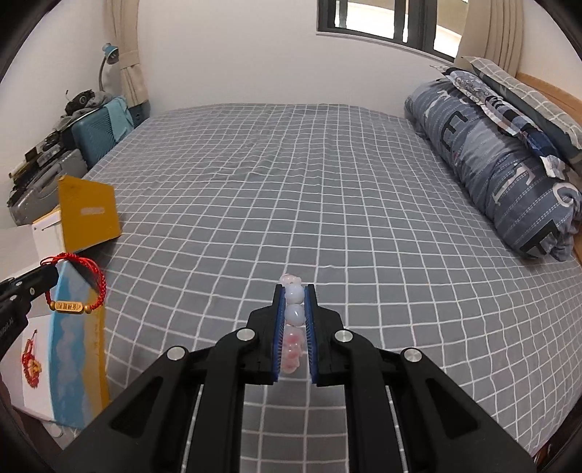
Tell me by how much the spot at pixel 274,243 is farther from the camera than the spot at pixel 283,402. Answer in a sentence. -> The offset in depth of the spot at pixel 274,243 relative to the spot at pixel 283,402 is 19.1 centimetres.
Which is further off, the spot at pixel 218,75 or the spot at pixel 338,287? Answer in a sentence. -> Between the spot at pixel 218,75 and the spot at pixel 338,287, the one lying at greater depth is the spot at pixel 218,75.
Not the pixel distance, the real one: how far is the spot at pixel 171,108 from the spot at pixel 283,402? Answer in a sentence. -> The segment joining the spot at pixel 171,108 and the spot at pixel 283,402 has a length of 138.6 centimetres.
